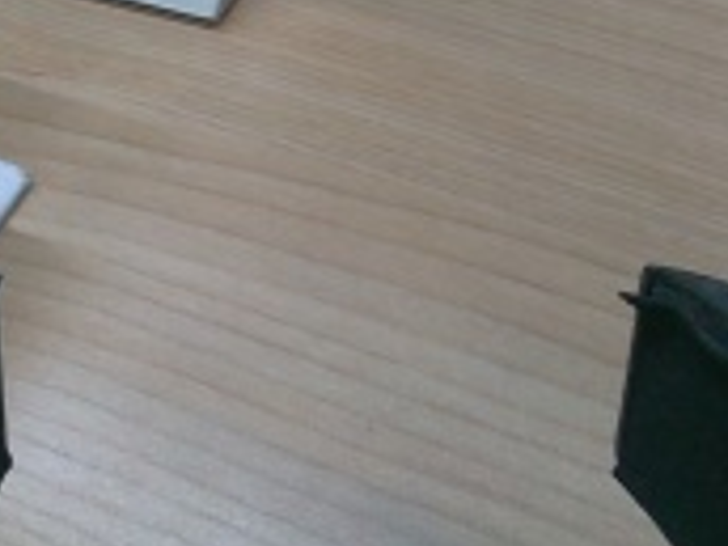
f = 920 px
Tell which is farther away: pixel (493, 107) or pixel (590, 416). Pixel (493, 107) is the farther one.
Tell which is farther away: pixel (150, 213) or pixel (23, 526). Pixel (150, 213) is the farther one.
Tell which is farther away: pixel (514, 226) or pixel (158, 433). Pixel (514, 226) is the farther one.
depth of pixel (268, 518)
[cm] It's roughly 14.1 centimeters from the lens.
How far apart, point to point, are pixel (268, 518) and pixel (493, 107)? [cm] About 9.4 centimeters, straight-line.
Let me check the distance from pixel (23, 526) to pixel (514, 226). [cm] About 9.9 centimeters, straight-line.
